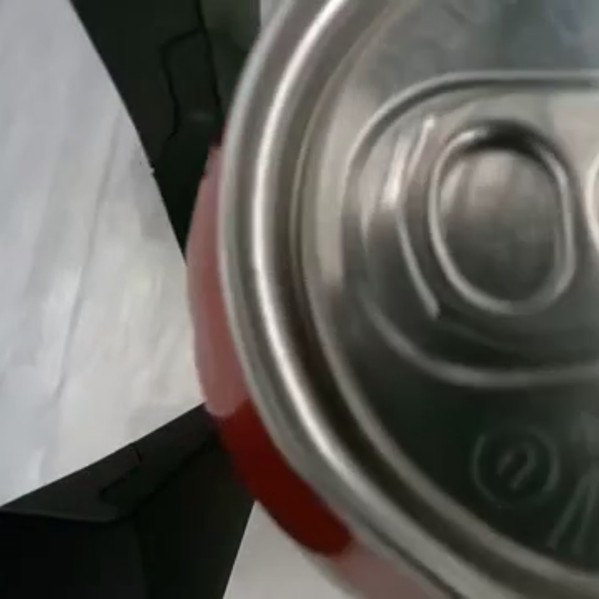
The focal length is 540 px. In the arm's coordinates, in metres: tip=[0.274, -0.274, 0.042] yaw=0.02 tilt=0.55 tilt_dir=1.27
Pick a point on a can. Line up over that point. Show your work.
Can: pixel (546, 283)
Spot straight below the gripper: (422, 398)
Gap right in the image ≈ 0.002 m
Gap up in the image ≈ 0.013 m
Image right, in the arm's axes = (cos(yaw), sin(yaw)) = (cos(0.02), sin(0.02)) = (1.000, 0.020)
Image up, in the arm's axes = (-sin(yaw), cos(yaw)) = (-0.020, 1.000)
Move = gap right × image right + gap up × image up = 0.002 × (1.000, 0.020) + 0.013 × (-0.020, 1.000) = (0.002, 0.013) m
Target = tip + move = (0.274, -0.274) + (0.002, 0.013) = (0.276, -0.261) m
Length of the move = √(0.002² + 0.013²) = 0.013 m
Lined up already (within 0.02 m)? 0.013 < 0.02, so yes
